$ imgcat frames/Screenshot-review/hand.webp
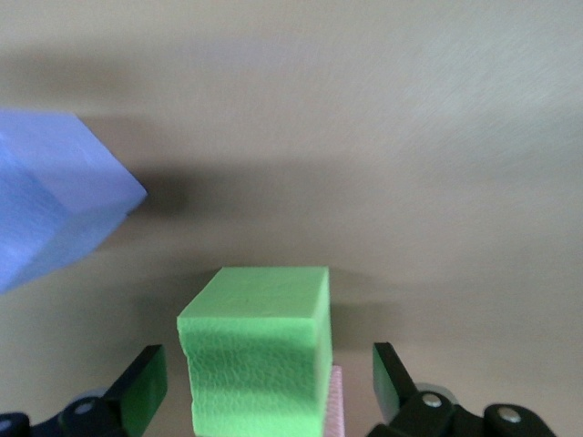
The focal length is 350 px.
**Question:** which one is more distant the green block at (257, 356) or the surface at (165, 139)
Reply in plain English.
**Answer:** The surface at (165, 139) is deeper.

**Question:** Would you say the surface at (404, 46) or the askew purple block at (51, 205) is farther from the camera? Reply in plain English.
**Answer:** The surface at (404, 46) lies farther out.

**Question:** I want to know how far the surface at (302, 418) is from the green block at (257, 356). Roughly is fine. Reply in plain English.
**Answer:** Close to 3 centimetres.

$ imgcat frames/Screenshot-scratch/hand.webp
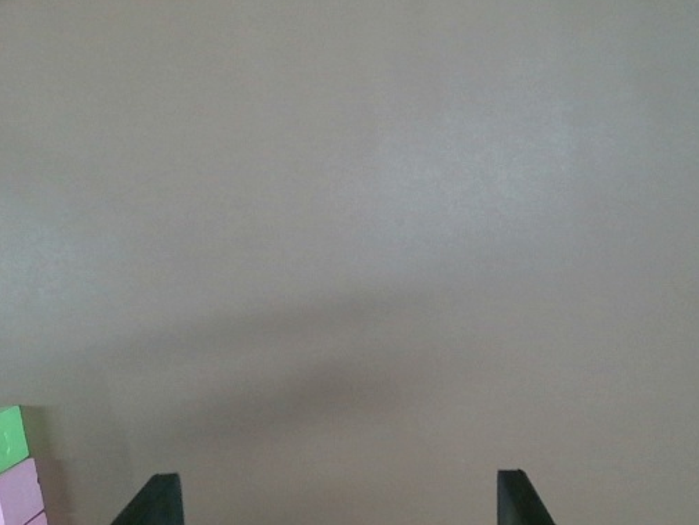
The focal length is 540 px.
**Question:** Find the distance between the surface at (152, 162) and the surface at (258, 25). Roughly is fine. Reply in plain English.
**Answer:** Somewhere around 18 centimetres.

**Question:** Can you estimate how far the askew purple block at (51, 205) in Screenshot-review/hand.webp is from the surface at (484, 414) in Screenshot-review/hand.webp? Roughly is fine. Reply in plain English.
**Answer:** It comes to 17 centimetres.

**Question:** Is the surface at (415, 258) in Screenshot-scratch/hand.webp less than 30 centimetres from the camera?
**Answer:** nope

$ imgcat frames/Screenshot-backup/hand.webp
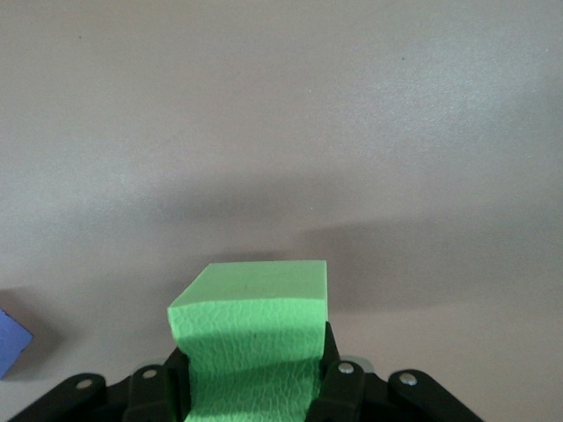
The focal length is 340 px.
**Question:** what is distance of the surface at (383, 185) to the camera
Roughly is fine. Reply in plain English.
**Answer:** I'd estimate 23 centimetres.

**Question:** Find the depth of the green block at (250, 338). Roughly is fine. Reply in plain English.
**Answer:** I'd estimate 12 centimetres.

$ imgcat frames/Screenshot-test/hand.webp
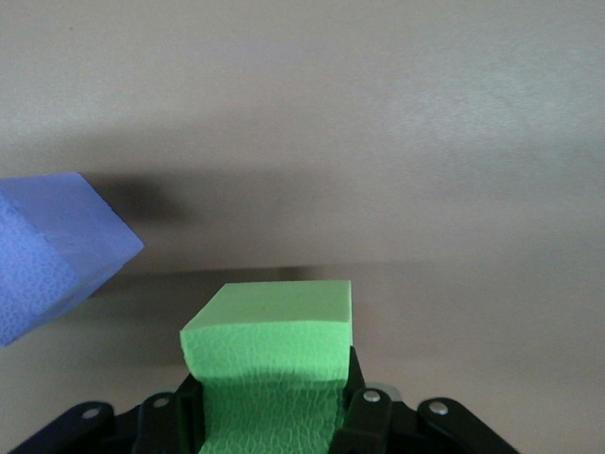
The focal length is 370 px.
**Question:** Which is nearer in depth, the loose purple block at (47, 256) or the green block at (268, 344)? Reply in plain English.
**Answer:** It's the green block.

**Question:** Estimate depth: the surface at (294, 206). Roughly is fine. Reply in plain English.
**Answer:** I'd say 21 centimetres.

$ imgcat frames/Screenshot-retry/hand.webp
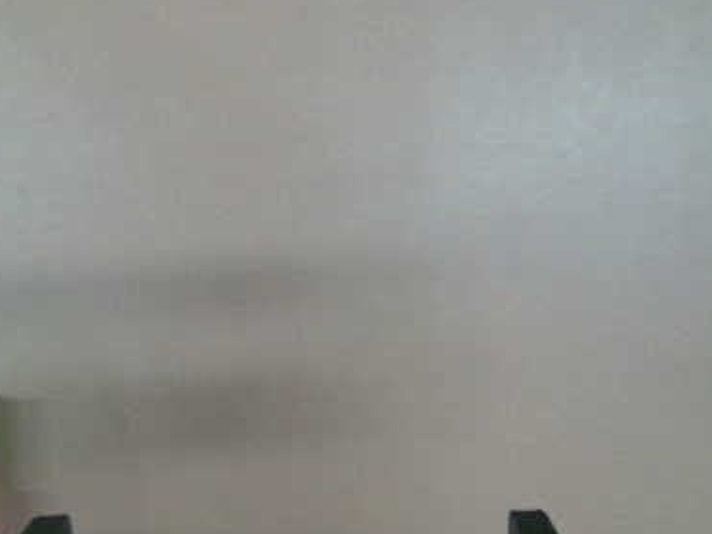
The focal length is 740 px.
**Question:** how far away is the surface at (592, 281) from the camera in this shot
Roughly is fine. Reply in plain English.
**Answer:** It's 45 centimetres away.

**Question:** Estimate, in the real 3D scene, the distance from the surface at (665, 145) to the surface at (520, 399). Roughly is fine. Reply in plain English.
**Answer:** 17 centimetres or so.

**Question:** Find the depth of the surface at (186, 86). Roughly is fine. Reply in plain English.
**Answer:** About 45 centimetres from the camera.

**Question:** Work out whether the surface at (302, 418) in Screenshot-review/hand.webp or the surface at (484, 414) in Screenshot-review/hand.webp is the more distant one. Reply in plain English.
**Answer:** I think the surface at (302, 418) in Screenshot-review/hand.webp.

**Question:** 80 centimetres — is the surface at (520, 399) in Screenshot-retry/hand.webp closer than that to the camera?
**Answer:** yep

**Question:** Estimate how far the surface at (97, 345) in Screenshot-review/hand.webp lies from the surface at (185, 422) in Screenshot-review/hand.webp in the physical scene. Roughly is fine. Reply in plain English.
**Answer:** Approximately 8 centimetres.

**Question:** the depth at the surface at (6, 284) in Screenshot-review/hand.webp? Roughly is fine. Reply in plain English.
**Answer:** 16 centimetres.

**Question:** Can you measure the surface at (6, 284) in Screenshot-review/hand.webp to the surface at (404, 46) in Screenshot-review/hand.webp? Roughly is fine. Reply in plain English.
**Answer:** About 21 centimetres, straight-line.

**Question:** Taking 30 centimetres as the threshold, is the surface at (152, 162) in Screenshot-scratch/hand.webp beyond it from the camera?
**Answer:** yep

